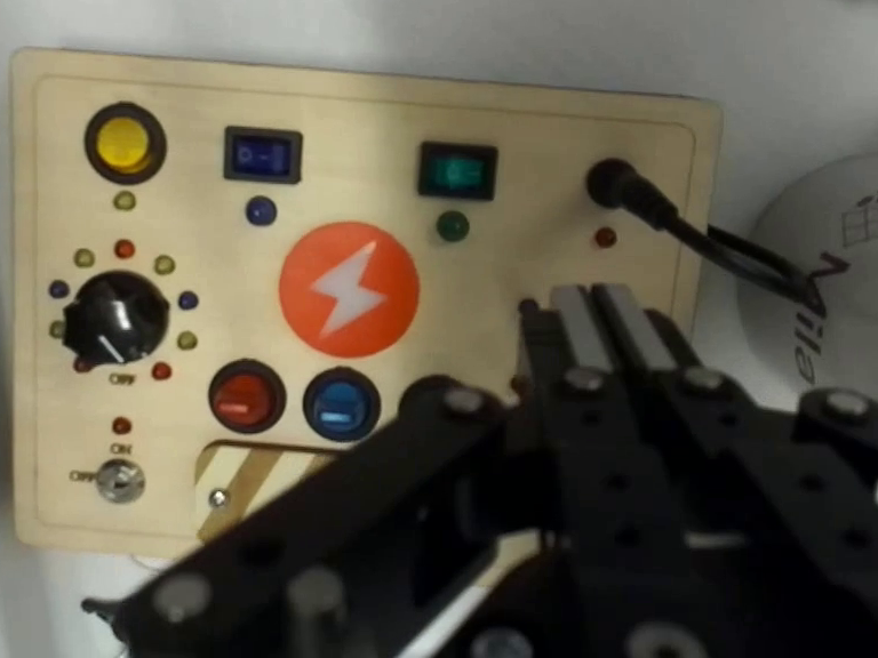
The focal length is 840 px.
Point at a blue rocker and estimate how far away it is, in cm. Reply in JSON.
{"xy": [263, 154], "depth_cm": 22.9}
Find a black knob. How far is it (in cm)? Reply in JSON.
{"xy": [114, 318], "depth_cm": 22.9}
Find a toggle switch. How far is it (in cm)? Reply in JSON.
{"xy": [120, 481], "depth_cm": 24.9}
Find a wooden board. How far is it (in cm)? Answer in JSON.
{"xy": [388, 89], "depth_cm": 22.5}
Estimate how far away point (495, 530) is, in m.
0.12
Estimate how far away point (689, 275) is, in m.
0.23
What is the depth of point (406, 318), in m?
0.24
